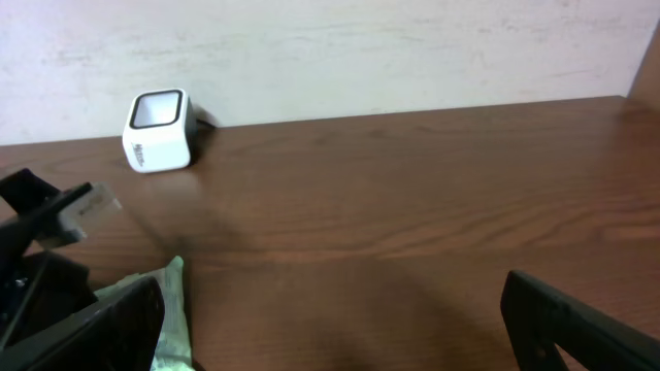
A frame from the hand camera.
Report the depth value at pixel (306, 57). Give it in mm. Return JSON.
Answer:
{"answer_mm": 527}
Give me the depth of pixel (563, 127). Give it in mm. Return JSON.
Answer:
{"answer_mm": 488}
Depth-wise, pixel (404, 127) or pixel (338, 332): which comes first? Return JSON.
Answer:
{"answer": "pixel (338, 332)"}
